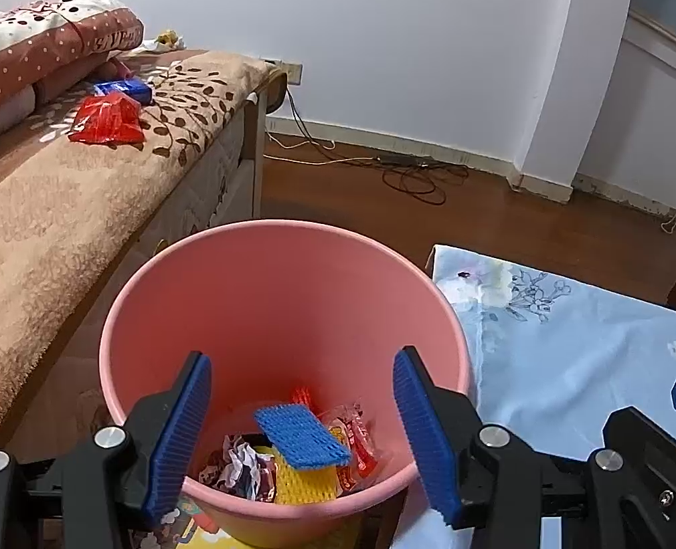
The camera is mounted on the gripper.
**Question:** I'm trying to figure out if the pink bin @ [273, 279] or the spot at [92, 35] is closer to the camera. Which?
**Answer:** That would be the pink bin @ [273, 279].

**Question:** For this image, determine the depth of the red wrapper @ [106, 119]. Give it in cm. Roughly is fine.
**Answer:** 41 cm or so.

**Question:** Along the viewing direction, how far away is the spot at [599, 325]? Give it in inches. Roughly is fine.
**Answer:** That's 13 in.

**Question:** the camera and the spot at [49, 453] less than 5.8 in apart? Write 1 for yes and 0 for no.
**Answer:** 0

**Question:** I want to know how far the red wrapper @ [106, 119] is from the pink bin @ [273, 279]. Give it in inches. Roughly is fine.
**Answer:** Straight line: 12 in.

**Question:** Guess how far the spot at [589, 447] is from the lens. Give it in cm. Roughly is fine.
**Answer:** I'd estimate 24 cm.

